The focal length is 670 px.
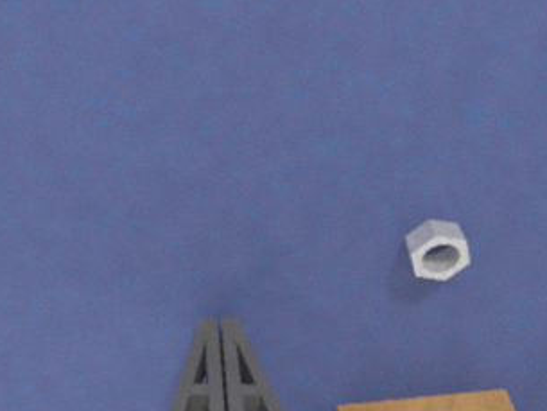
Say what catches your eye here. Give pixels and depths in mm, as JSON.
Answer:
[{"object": "nut", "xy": [440, 259], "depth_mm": 131}]

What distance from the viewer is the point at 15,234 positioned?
12.1cm

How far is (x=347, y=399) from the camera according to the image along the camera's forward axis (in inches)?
6.20

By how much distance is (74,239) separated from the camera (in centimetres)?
12.3

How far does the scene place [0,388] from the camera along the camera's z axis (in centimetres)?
14.6

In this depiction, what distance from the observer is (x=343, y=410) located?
157 millimetres
